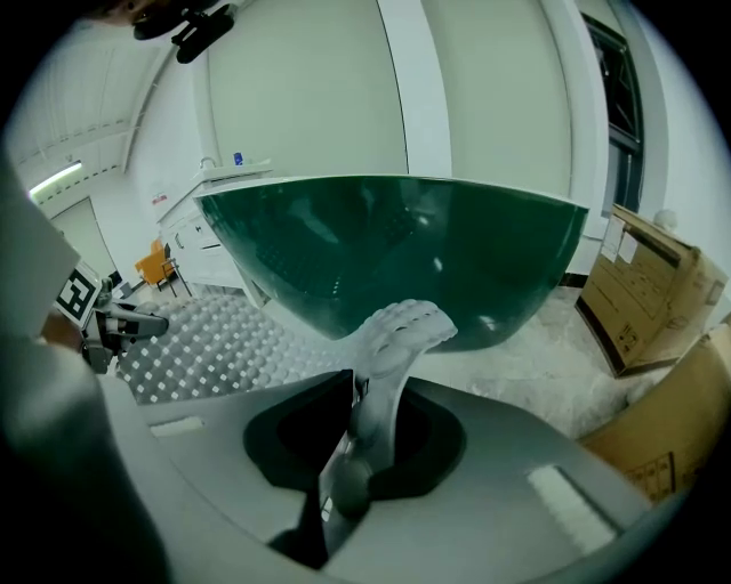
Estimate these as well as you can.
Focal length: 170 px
Give the 3D distance separating pixel 213,272 and pixel 369,136.
Answer: Approx. 103.8 cm.
Distance from camera to pixel 369,136: does it exceed 200 cm? Reply YES or NO.
Answer: NO.
What is the distance between the camera and pixel 356,136?
Answer: Approx. 78.5 cm.
From the camera, how far is pixel 455,168?
Answer: Approx. 73.0 cm.
Compute the depth of pixel 398,129 in camera coordinates.
Answer: Approx. 71.5 cm.
Estimate depth: pixel 213,272.
Answer: Approx. 59.5 cm.
